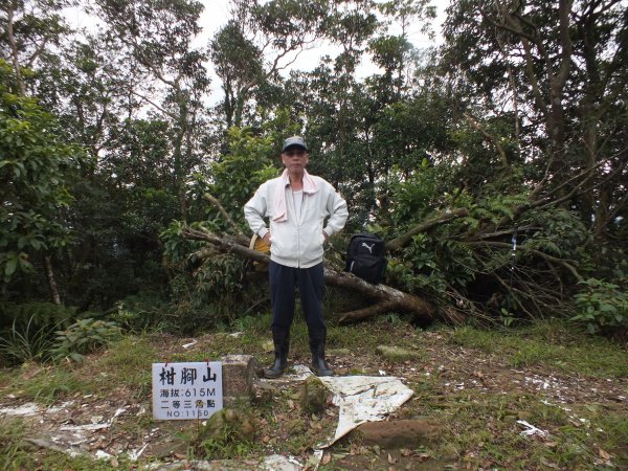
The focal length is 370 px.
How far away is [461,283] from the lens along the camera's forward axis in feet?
15.7

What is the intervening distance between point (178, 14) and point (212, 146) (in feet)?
14.1

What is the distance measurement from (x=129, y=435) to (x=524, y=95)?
36.0ft

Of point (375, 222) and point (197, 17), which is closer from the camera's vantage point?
point (375, 222)

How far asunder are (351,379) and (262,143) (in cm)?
426

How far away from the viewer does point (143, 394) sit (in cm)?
266

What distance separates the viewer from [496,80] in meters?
10.1

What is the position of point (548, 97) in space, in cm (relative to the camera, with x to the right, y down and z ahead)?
(561, -329, 885)

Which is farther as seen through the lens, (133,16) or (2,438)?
(133,16)

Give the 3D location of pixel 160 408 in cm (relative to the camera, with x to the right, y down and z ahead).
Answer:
(-96, 109, 233)

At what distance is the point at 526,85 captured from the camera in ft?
31.2

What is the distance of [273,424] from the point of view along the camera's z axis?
229 cm

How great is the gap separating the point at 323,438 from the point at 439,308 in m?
2.95

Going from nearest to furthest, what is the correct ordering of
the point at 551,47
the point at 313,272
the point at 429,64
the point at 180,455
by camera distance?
the point at 180,455 < the point at 313,272 < the point at 551,47 < the point at 429,64

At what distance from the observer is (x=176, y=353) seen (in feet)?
11.5

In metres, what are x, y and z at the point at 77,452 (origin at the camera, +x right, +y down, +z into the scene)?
(-1.29, 1.19, 2.03)

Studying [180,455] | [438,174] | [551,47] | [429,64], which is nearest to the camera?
[180,455]

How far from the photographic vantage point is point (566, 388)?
2.89 m

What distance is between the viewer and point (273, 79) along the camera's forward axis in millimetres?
13367

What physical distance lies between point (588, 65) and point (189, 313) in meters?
10.1

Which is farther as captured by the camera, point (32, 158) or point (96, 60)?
point (96, 60)

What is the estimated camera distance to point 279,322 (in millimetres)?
2912

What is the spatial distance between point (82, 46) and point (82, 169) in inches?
192
